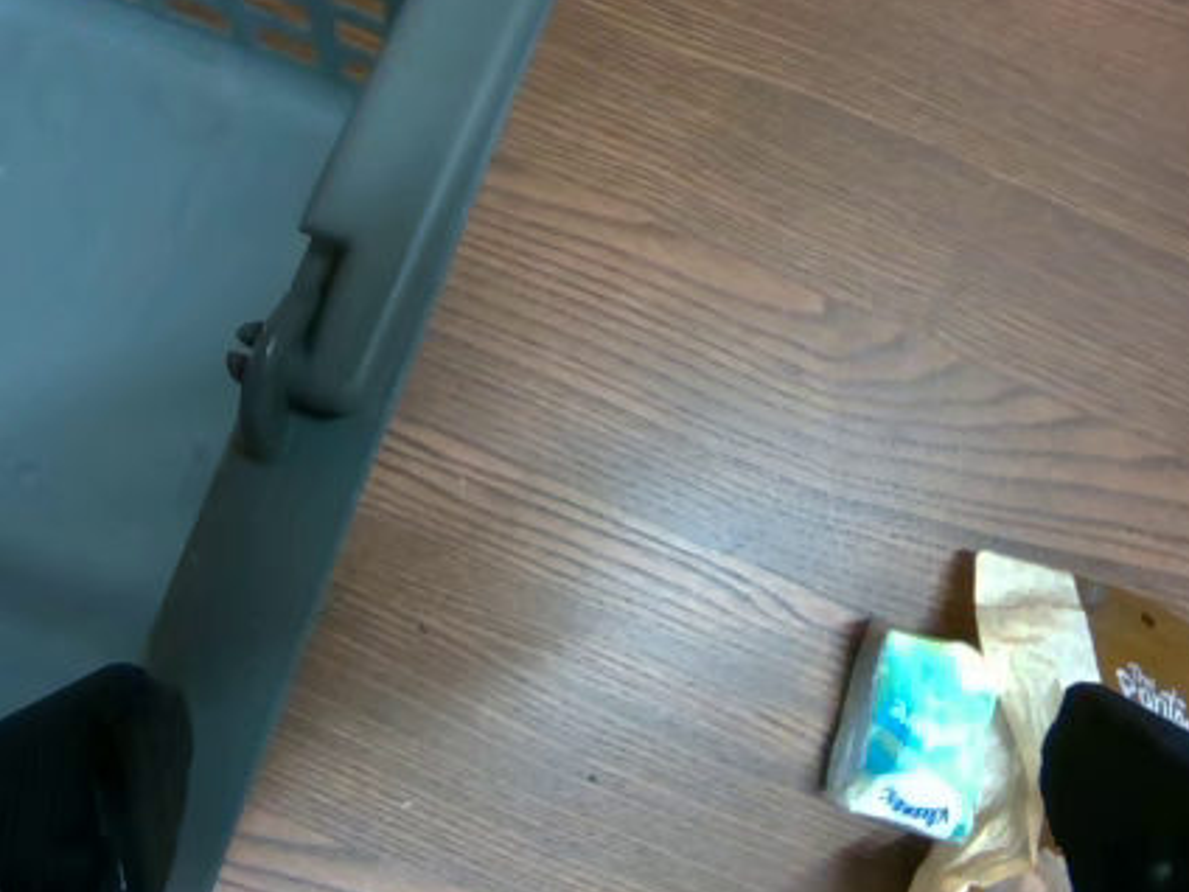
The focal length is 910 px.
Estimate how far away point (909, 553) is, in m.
0.40
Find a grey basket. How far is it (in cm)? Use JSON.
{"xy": [57, 88], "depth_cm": 37.8}
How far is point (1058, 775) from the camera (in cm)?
9.4
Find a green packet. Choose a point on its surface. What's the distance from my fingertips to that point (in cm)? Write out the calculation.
Where the fingertips would meet: pixel (597, 724), depth ≈ 9.5 cm
Green packet: pixel (912, 744), depth ≈ 34.9 cm
Forward = object depth - fingertip depth = 34.9 - 9.5 = 25.4 cm
Right of the fingertips ≈ 11.9 cm
Down from the fingertips ≈ 9.8 cm
Distance = √(forward² + right² + down²) = √(25.4² + 11.9² + 9.8²) = 29.7 cm
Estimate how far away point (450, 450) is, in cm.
37.8
